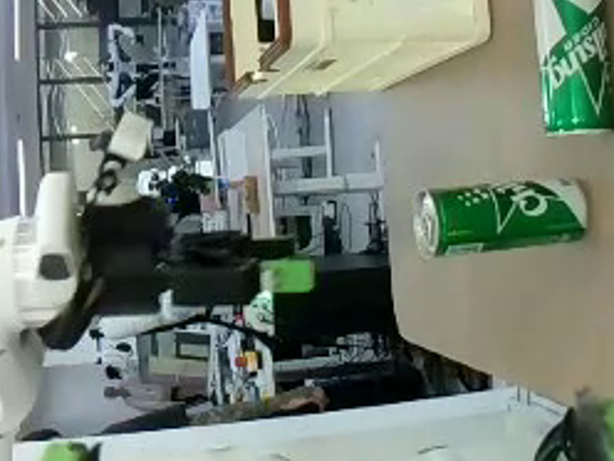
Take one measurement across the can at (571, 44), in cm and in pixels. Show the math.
Physical span ≈ 5.3 cm
Edges: (537, 47), (608, 41)
Span in pixels = √((608 − 537)² + (47 − 41)²) = 71 px
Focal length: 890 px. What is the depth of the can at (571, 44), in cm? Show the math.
Distance = focal length × physical span ÷ span in pixels = 890 × 5.3 ÷ 71 = 66.4 cm
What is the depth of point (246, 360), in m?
3.179
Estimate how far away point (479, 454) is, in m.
1.015
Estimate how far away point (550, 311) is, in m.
0.762
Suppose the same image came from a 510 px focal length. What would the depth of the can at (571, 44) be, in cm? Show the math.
Distance = focal length × physical span ÷ span in pixels = 510 × 5.3 ÷ 71 = 38.1 cm
